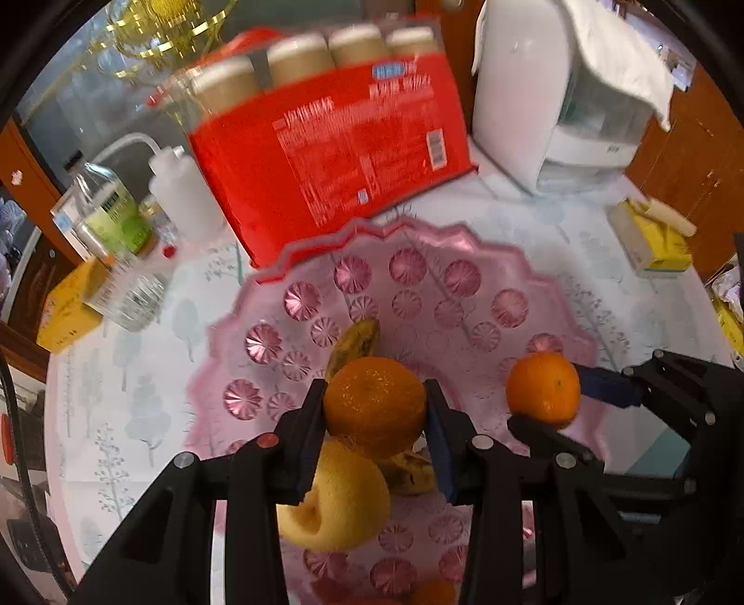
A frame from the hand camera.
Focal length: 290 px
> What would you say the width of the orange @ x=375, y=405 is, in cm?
It's about 3.9 centimetres across.
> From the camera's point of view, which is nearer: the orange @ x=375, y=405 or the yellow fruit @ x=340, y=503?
The orange, by the look of it.
